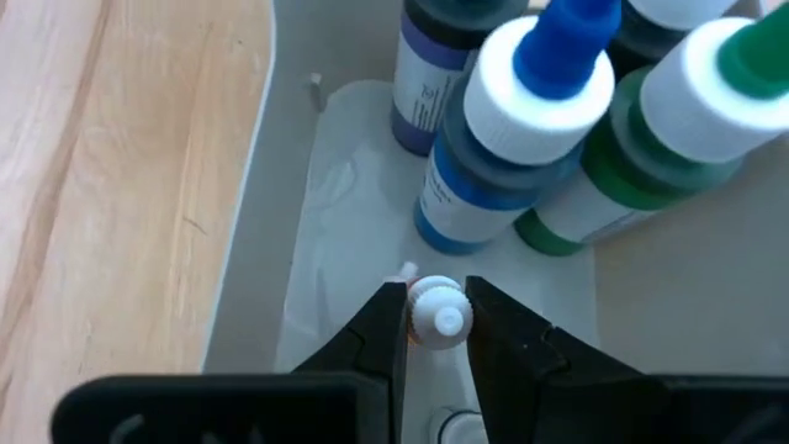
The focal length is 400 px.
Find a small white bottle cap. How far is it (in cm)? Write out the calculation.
Location: (527, 127)
Edges: (476, 66), (591, 125)
Size in pixels = √((591 − 476)² + (125 − 66)²) = 129 px
Real size ≈ 2.5 cm
Distance = focal length × real size / size in pixels = 400 × 2.5 / 129 = 7.8 cm
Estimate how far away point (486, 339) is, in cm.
8.3
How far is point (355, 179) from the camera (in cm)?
17.0
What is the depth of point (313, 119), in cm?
16.9
